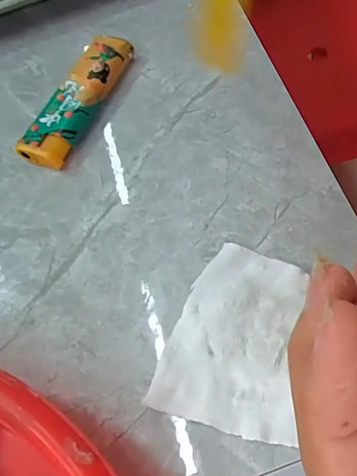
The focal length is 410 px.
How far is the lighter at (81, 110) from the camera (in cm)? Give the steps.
Endpoints: (116, 37), (34, 164)
Real size ≈ 7.3 cm
Size in the image = √((116 − 34)² + (164 − 37)²) = 151 px
Distance = focal length × real size / size in the image = 410 × 7.3 / 151 = 19.8 cm
